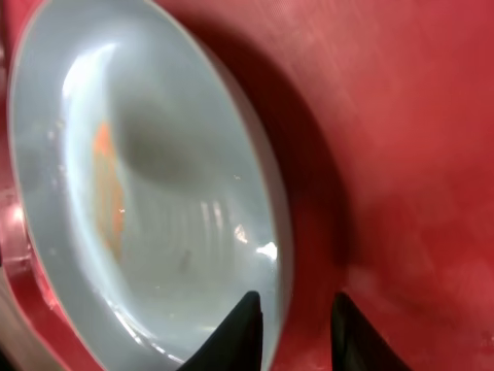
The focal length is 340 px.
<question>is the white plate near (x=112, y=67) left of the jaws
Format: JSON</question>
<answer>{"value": true}</answer>
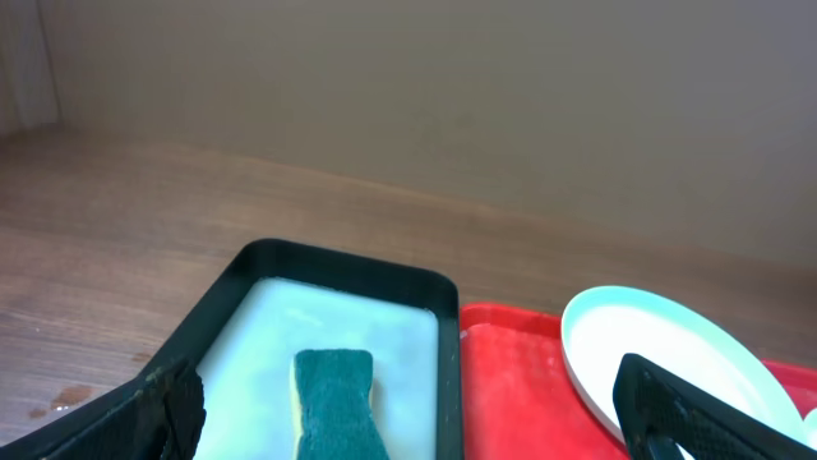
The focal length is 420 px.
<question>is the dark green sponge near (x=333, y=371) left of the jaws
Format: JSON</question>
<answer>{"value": true}</answer>
